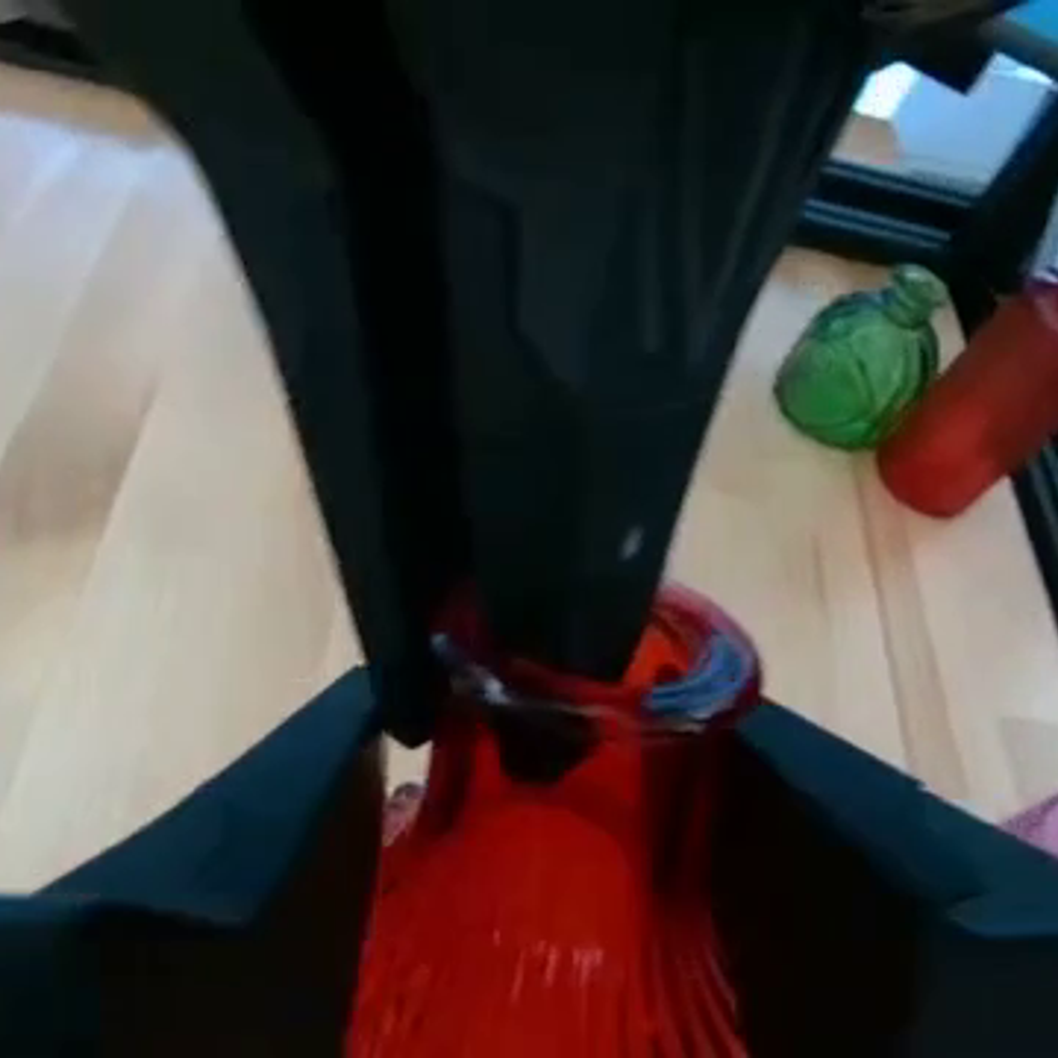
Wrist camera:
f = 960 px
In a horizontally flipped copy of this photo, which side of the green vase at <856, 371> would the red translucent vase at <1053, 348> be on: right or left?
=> Left
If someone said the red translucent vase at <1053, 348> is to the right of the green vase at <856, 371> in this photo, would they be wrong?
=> No
